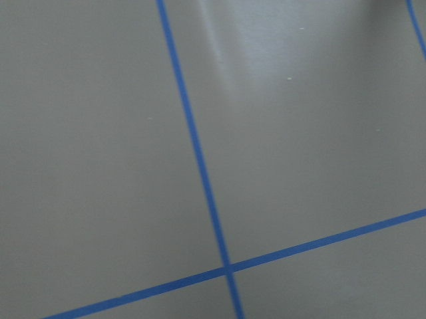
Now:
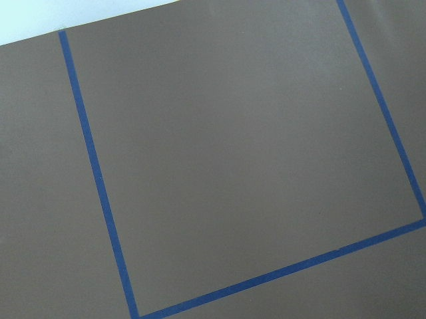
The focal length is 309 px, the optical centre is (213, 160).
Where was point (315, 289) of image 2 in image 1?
out of view
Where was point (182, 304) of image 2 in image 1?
out of view
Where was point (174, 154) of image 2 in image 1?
out of view
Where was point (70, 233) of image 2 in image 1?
out of view
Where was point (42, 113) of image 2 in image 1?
out of view
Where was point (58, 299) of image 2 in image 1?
out of view
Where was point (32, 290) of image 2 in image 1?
out of view
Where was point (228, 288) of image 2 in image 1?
out of view
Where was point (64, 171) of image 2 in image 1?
out of view
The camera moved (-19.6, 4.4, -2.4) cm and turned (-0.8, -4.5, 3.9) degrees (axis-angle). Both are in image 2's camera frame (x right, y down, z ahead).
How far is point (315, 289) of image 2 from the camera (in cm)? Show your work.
In image 1: out of view, so can't triangulate
Estimated depth ≈ 39.7 cm
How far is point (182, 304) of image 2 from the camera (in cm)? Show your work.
In image 1: out of view, so can't triangulate
Estimated depth ≈ 38.6 cm
